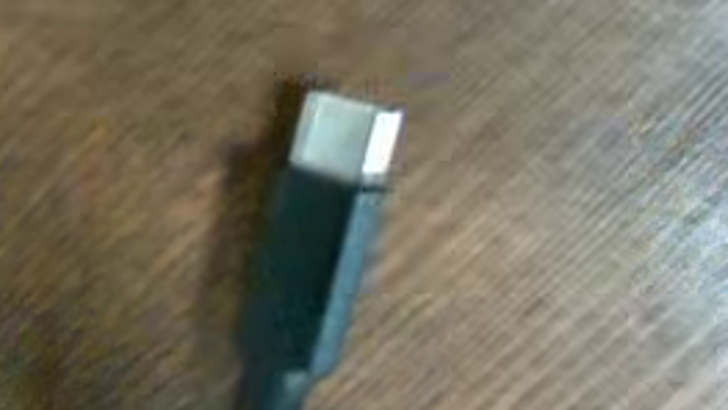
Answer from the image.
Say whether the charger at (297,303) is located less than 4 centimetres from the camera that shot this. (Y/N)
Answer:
N.
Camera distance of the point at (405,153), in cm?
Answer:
It's about 9.0 centimetres away.
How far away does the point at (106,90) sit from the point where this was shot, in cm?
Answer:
It's about 8.6 centimetres away.
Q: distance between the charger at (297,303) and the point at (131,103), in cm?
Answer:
Just about 2.5 centimetres.
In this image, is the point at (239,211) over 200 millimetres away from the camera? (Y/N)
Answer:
N.
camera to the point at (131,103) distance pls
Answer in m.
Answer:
Roughly 0.087 metres.
